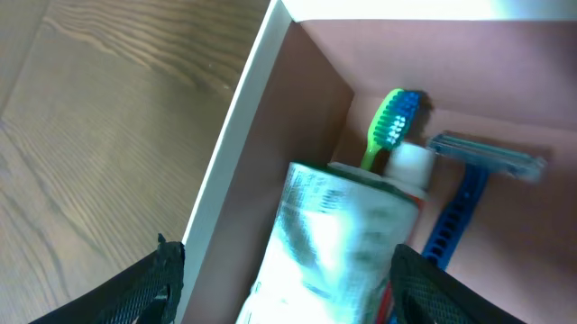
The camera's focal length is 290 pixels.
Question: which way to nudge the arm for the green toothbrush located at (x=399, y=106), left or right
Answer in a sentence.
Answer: In the photo, the green toothbrush located at (x=399, y=106) is found to the right of the gripper.

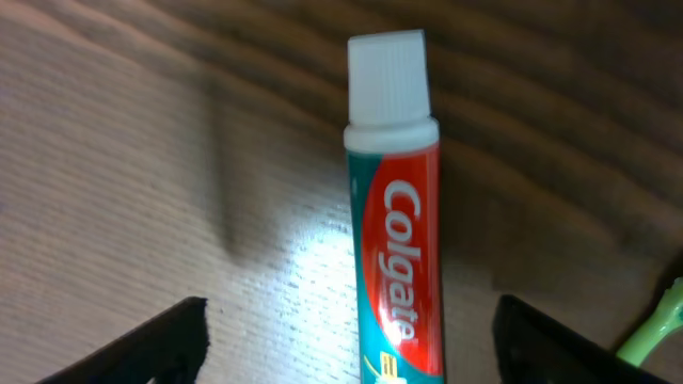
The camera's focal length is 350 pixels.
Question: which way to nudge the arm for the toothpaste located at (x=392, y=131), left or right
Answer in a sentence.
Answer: In the photo, the toothpaste located at (x=392, y=131) is found to the right of the gripper.

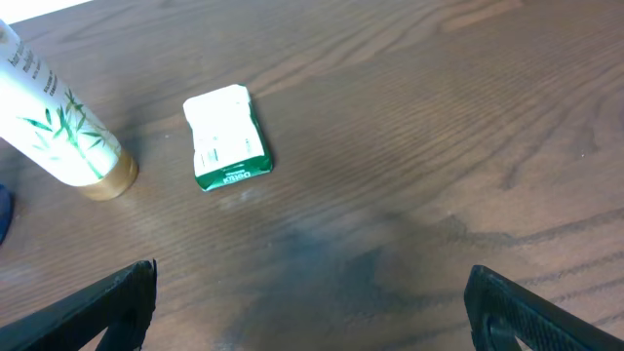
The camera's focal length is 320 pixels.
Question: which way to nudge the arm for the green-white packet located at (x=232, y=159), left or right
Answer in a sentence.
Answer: In the photo, the green-white packet located at (x=232, y=159) is found to the left of the gripper.

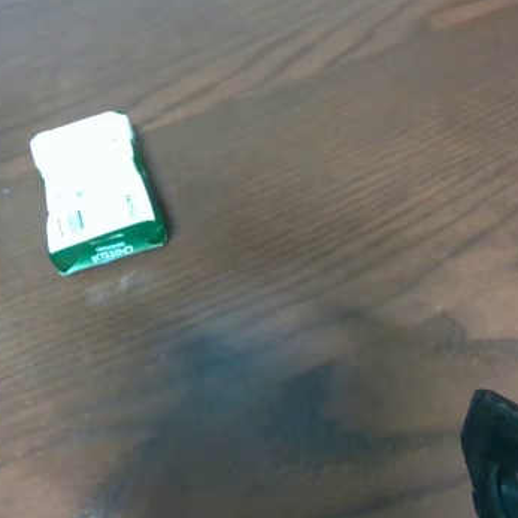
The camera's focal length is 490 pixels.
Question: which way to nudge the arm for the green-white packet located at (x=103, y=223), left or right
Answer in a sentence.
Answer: In the photo, the green-white packet located at (x=103, y=223) is found to the left of the gripper.

